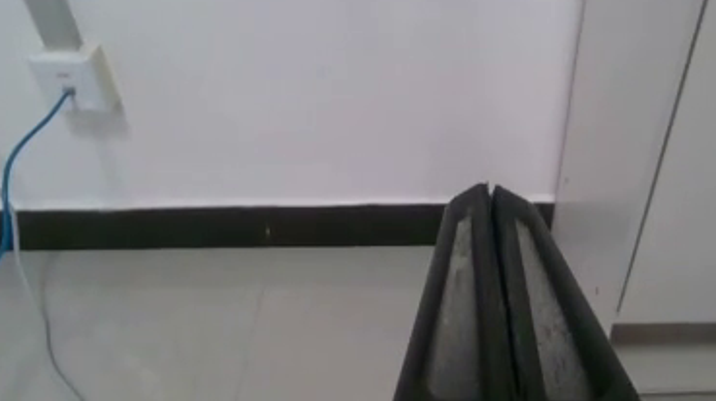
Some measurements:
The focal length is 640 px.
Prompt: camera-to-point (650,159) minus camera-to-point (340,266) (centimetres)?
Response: That's about -32.6 cm.

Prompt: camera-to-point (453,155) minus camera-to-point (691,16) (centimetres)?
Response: That's about 33.8 cm.

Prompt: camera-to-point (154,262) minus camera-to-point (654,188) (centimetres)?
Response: That's about 34.0 cm.

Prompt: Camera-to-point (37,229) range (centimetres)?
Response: Point (37,229) sits about 77.2 cm away.

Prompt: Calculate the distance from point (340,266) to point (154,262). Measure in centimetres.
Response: They're about 21.7 cm apart.

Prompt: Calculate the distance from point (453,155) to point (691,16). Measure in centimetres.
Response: 35.4 cm

